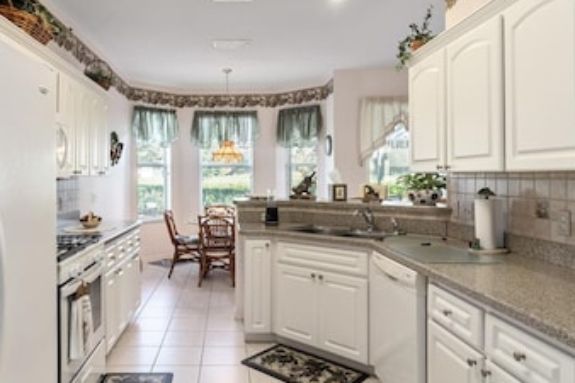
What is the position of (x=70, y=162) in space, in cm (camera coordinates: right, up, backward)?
(-156, 21, -270)

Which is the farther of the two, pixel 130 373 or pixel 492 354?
pixel 130 373

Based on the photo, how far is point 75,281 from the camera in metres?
2.06

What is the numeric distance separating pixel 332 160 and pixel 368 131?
1.89 feet

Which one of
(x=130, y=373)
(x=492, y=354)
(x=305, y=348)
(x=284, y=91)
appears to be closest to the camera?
(x=492, y=354)

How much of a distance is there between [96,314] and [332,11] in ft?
9.66

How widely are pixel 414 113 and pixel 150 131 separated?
418cm

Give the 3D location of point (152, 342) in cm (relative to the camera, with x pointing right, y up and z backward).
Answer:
(-111, -120, -318)

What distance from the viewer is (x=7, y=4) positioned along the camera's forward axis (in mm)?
1854

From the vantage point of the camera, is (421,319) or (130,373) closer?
(421,319)

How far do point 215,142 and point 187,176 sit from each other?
2.24ft

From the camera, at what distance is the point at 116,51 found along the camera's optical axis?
4.25 metres

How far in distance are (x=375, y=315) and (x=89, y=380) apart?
1761 mm

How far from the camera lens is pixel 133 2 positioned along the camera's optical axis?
3009 mm

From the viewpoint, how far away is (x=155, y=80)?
5592 millimetres

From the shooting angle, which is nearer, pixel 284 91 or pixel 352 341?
pixel 352 341

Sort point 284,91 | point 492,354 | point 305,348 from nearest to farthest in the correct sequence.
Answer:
point 492,354 → point 305,348 → point 284,91

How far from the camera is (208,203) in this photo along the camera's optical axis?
20.7 ft

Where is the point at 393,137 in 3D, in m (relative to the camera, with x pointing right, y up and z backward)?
(1.29, 0.71, -5.47)

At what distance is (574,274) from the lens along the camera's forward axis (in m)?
1.89

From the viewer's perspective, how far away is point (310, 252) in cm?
303

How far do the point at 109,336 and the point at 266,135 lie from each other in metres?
4.08

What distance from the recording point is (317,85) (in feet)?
19.7
